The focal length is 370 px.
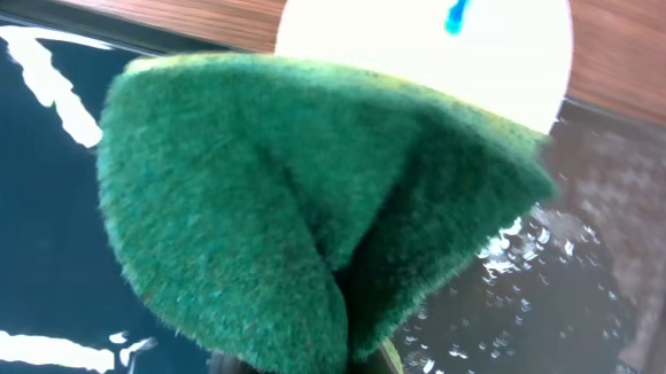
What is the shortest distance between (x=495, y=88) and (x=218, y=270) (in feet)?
0.789

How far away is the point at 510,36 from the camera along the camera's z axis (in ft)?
0.810

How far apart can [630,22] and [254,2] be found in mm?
301

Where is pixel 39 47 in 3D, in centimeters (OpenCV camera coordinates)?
(-16.3, -7.8, 20.2)

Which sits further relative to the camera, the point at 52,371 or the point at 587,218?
the point at 587,218

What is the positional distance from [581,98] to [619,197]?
9.6cm

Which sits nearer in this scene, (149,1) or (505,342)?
(149,1)

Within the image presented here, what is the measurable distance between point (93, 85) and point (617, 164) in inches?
15.57

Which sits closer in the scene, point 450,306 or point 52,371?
point 52,371

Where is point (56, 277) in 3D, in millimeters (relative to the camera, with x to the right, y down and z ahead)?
(-168, 55, 221)

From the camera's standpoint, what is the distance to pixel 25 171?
209 millimetres

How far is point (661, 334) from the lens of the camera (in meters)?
0.358

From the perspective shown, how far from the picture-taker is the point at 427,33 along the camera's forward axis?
0.796 feet

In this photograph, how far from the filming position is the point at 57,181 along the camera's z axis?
0.700ft

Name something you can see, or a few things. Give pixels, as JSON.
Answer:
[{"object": "sponge", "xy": [324, 209]}]

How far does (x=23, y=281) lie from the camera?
0.216 metres

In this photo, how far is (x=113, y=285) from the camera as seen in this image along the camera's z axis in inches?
9.02

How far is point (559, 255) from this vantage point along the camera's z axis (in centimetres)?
31.5
